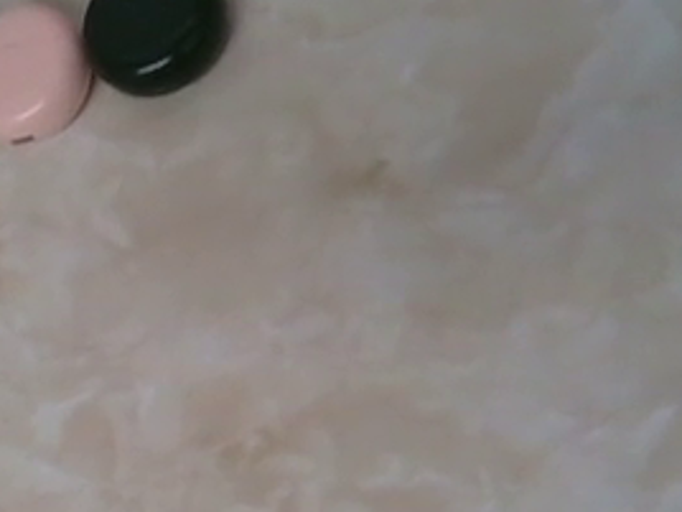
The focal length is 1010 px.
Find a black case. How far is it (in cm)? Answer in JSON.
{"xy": [156, 21], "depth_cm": 31.7}
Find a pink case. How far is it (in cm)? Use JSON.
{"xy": [26, 70], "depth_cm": 33.5}
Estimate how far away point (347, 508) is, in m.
0.275
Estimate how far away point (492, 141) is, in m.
0.282
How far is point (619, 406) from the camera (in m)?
0.252
